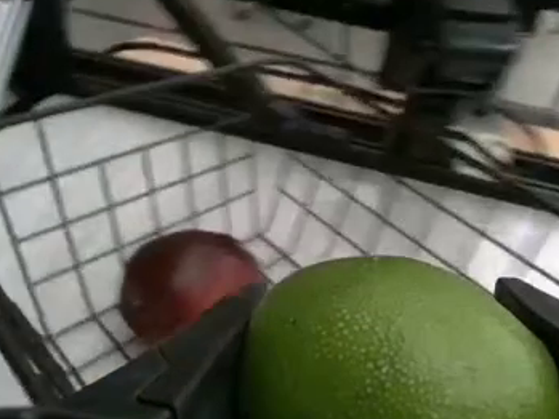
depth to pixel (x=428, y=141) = 0.42 m
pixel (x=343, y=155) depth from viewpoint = 0.45 m
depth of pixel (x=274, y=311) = 0.08 m
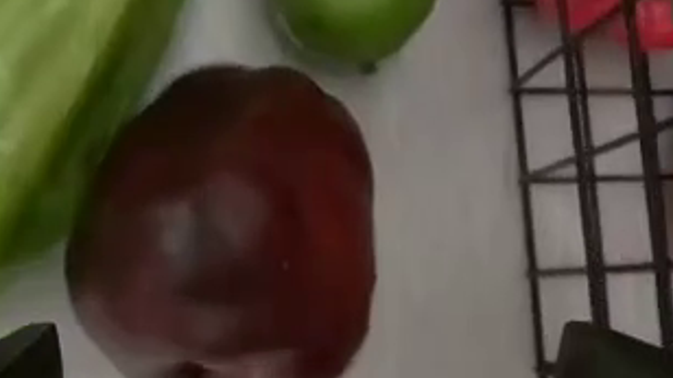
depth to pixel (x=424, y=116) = 0.22 m
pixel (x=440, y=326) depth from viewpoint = 0.21 m
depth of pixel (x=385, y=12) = 0.17 m
